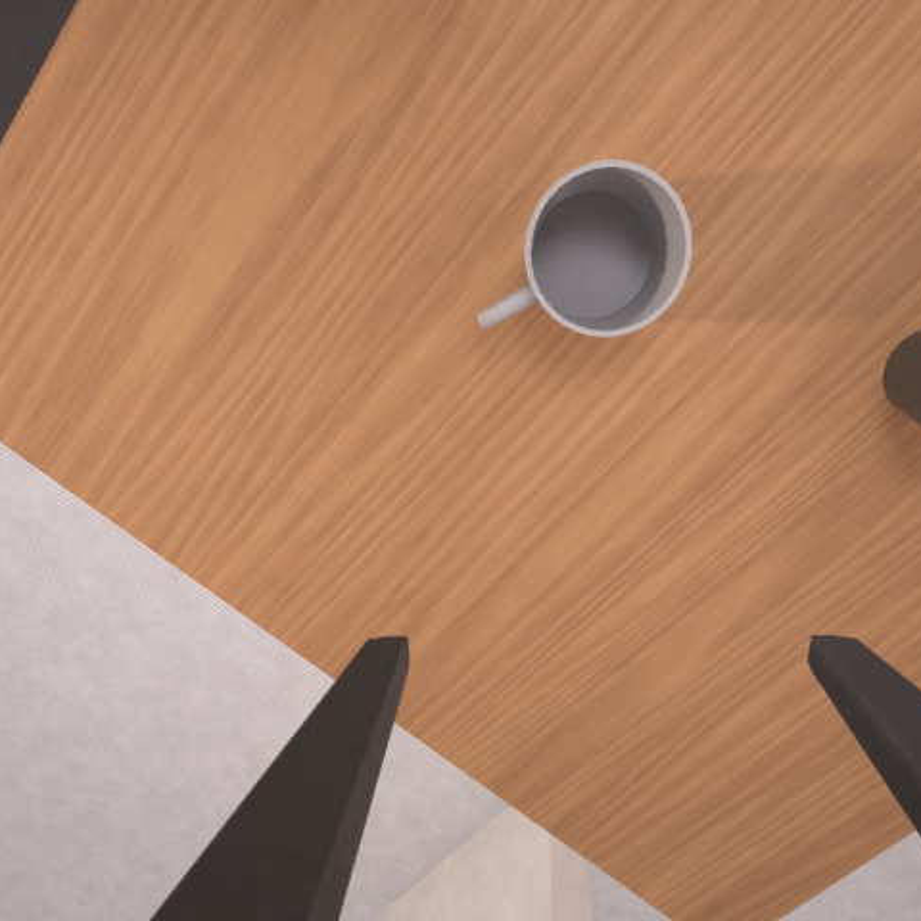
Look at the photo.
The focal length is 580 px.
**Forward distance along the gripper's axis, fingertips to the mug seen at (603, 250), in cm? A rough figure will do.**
31

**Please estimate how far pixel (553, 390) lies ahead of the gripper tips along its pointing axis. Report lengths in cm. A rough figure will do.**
31

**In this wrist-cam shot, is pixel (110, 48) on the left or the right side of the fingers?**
left

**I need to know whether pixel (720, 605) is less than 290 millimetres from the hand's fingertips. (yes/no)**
No

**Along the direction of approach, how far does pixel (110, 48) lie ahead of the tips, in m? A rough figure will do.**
0.32

